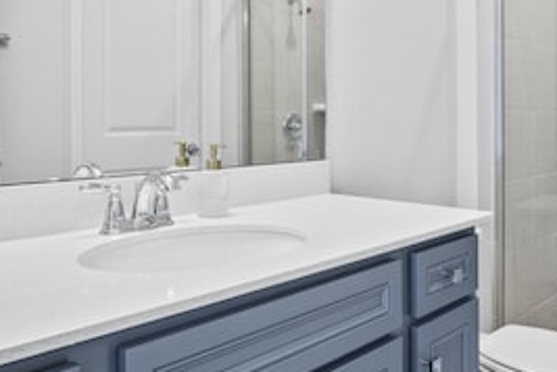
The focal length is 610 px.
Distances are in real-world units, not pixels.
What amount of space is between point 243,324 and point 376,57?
1227 mm

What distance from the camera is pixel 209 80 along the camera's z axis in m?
1.61

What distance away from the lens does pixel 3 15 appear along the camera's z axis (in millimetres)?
1269

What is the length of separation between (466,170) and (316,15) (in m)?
0.85

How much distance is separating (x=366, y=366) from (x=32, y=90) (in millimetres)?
863

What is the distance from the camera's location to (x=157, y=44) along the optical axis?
1.51m

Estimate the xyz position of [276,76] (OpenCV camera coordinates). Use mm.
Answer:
(0, -317, 1753)

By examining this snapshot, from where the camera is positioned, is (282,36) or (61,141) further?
(282,36)

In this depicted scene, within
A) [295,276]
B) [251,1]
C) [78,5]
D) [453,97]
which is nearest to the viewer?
[295,276]

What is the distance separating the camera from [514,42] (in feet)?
7.40

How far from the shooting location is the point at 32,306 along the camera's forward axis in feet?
2.91

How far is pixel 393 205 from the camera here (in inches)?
65.8

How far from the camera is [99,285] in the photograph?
979 millimetres

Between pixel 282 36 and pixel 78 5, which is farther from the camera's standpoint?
pixel 282 36

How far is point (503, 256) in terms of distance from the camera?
2.37 meters

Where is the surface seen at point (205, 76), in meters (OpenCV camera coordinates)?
(-0.18, -0.29, 1.60)

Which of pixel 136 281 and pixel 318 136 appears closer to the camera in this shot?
pixel 136 281

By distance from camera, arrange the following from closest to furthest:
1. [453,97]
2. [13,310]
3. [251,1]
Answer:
[13,310] < [251,1] < [453,97]

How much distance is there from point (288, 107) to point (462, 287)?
0.71 metres

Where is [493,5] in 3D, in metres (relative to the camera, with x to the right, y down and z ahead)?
(0.84, -0.70, 2.24)

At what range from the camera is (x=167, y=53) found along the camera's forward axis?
60.1 inches

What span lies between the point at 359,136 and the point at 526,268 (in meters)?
0.97

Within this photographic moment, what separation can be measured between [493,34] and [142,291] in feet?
5.96
